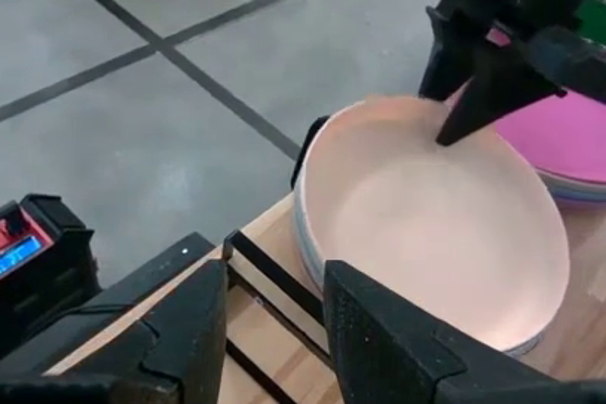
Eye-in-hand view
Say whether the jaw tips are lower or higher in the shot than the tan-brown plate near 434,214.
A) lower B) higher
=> A
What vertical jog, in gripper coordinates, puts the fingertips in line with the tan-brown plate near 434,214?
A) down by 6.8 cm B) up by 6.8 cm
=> A
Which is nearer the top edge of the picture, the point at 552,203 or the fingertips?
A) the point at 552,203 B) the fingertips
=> A
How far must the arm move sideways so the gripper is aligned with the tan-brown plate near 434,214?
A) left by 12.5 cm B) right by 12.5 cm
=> B
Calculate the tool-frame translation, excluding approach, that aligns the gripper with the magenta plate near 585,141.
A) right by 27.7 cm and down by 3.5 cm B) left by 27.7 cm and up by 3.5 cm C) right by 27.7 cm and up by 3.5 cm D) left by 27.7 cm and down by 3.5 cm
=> A
